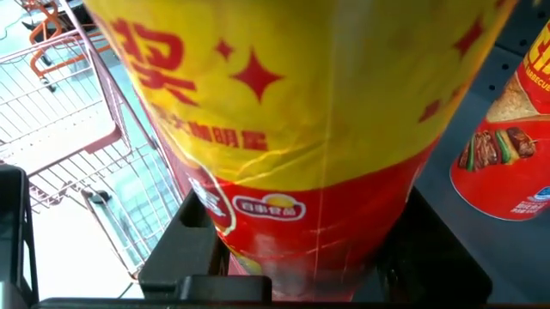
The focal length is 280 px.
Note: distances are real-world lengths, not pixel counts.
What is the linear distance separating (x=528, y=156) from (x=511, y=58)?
0.17 m

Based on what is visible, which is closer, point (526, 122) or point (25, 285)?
point (526, 122)

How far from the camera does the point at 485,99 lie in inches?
11.68

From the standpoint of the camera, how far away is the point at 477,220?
212mm

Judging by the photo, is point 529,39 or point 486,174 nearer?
point 486,174

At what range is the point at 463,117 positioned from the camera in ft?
0.93

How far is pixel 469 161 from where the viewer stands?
8.20 inches

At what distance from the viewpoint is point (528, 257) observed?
0.19m

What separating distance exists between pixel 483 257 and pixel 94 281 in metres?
1.21

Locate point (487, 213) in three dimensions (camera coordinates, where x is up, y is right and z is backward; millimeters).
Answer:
(-43, 158, -212)

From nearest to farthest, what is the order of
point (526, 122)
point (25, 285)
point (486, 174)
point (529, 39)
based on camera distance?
point (526, 122) < point (486, 174) < point (529, 39) < point (25, 285)

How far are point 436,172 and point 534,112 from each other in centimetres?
9.4

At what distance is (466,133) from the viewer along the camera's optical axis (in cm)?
26.8

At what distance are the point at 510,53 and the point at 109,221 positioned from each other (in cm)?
133.3

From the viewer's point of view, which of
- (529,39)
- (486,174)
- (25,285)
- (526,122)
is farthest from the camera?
(25,285)

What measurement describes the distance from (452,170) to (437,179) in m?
0.01

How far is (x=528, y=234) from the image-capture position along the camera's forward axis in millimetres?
202

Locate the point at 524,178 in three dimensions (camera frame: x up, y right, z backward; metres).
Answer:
(-0.015, 0.155, -0.177)

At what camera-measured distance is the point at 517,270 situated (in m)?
0.19

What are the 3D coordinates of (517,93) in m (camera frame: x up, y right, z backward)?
(0.036, 0.140, -0.164)

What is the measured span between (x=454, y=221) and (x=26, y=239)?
54.2 cm

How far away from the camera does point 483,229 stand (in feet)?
0.68
